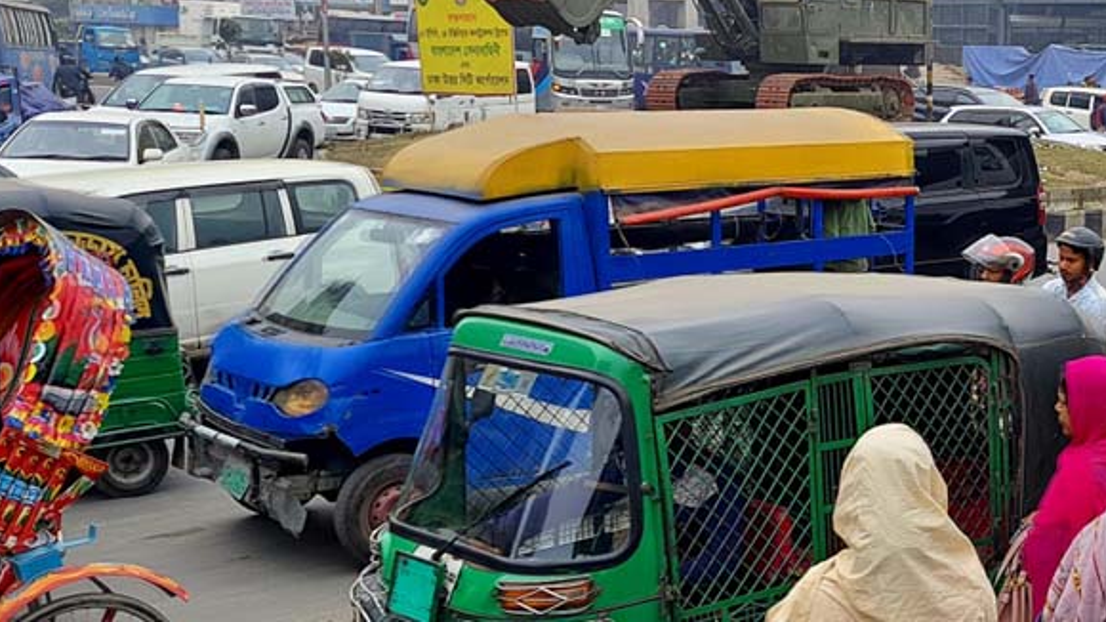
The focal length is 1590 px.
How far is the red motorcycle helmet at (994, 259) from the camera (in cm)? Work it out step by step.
Edge pixels: (961, 254), (1035, 262)
True size ≈ 38.1 cm
Apparent size = √((1035 − 961)² + (262 − 254)²) = 74 px
Distance from the camera = focal length × true size ÷ apparent size = 1590 × 38.1 ÷ 74 = 818.6 cm
